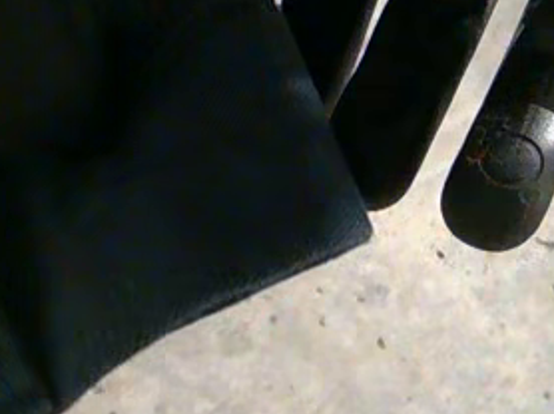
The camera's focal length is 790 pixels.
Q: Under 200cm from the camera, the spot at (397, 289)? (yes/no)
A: yes
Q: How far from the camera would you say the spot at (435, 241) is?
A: 75.3cm
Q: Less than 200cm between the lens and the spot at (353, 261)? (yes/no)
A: yes
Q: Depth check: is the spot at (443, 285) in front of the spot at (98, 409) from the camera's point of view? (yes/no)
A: no
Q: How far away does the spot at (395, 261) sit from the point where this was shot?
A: 72.3cm
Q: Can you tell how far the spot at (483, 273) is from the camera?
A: 75.5cm
